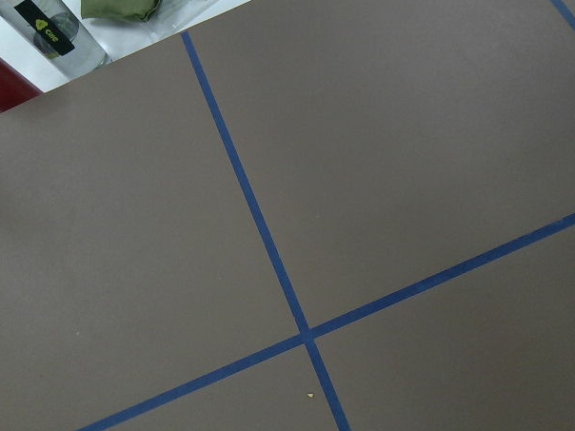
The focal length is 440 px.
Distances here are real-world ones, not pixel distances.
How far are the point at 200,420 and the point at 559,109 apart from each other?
0.471 metres

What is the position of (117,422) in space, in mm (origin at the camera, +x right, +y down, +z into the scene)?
(-164, 200, 429)

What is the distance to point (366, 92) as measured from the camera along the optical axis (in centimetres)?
48.8

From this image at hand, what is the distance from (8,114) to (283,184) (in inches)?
14.43

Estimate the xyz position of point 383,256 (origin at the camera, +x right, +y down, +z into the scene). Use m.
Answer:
(0.094, 0.040, 0.433)

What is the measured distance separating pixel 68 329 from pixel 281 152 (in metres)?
0.291

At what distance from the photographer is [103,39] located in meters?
0.691

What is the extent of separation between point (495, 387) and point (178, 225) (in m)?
0.344

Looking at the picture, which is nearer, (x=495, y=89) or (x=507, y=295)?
(x=507, y=295)

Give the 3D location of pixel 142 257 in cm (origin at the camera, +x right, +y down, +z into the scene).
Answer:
(-15.5, 4.5, 47.4)

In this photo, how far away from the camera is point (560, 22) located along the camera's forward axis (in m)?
0.476

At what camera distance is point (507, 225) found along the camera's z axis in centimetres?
42.4

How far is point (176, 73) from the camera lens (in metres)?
0.535

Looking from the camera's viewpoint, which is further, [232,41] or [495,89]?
[232,41]

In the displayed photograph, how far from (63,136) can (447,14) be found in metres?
0.473

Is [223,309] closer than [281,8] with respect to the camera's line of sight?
Yes

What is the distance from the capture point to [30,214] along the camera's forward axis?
0.510 metres

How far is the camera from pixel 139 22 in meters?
0.690

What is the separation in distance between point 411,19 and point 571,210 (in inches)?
10.66

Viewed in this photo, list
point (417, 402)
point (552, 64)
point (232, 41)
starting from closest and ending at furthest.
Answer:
point (417, 402) < point (552, 64) < point (232, 41)

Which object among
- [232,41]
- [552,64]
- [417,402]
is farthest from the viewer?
[232,41]

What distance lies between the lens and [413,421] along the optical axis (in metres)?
0.390

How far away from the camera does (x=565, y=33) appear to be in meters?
0.472
